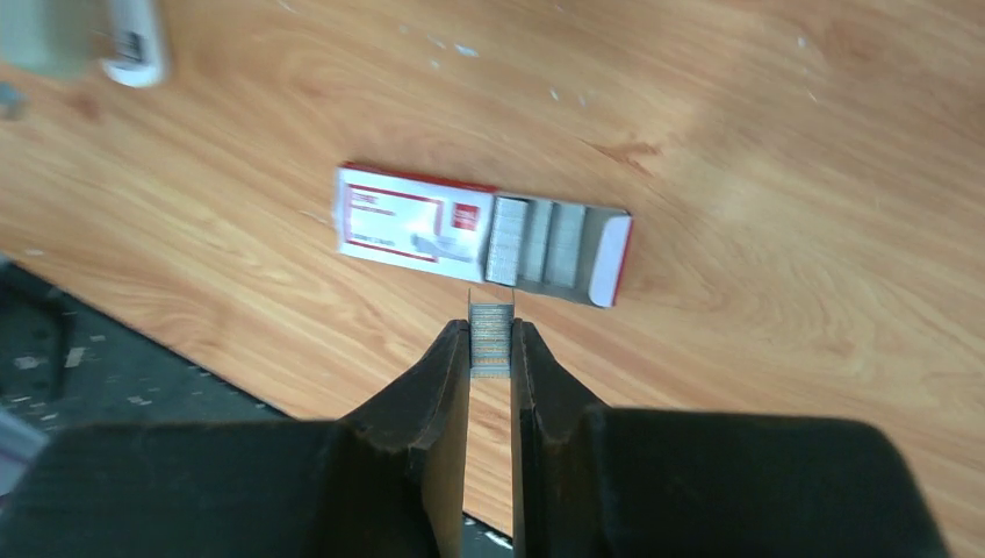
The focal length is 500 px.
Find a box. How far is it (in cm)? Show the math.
Location: (457, 229)
Endpoints: (335, 209), (624, 260)
Size in pixels = √((624 − 335)² + (260 − 209)²) = 293 px
Physical size ≈ 12.1 cm
Depth = focal length × physical size / size in pixels = 500 × 12.1 / 293 = 20.6 cm
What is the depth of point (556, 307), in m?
0.216
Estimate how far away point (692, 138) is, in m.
0.180
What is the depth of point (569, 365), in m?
0.223
